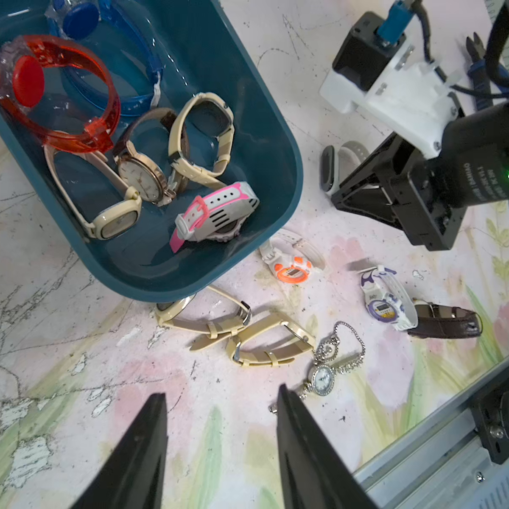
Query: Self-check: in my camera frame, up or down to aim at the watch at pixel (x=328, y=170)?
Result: up
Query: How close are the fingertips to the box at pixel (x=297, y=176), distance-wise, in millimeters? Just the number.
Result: 160
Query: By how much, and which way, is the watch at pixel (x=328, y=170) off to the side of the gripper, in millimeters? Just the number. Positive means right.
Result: +107
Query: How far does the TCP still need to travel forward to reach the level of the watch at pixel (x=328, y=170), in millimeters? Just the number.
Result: 227
